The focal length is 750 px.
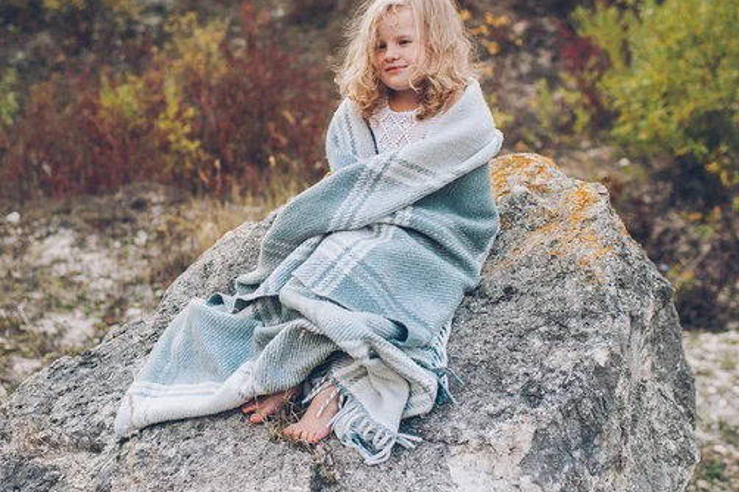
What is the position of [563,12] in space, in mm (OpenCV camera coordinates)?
(1968, -2374, 7663)

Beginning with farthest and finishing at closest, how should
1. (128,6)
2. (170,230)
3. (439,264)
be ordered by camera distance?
(128,6)
(170,230)
(439,264)

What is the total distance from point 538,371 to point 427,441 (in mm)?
440

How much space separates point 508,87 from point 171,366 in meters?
5.20

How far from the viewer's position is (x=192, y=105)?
638 centimetres

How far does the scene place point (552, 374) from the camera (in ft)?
8.11

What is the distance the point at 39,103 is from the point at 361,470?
211 inches

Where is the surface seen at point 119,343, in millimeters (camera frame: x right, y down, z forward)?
(-1030, 404, 3078)

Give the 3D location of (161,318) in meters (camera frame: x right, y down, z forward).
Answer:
(-0.89, 0.31, 3.17)

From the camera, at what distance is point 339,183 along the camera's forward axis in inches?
111

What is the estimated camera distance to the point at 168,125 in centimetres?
583

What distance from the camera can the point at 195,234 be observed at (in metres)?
5.23

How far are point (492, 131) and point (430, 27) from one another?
478 mm

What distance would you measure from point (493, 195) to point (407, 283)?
2.94 feet

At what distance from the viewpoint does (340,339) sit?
2.31m

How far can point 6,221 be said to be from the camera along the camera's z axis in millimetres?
5391

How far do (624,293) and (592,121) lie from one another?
13.8 feet

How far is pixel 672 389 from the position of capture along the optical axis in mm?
3118

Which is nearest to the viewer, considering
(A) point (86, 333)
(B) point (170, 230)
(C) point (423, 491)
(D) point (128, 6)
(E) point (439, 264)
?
(C) point (423, 491)

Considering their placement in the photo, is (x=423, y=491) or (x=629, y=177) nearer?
(x=423, y=491)

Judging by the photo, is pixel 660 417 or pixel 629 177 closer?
pixel 660 417

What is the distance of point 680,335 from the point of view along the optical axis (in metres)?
3.29

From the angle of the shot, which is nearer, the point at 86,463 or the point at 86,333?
the point at 86,463
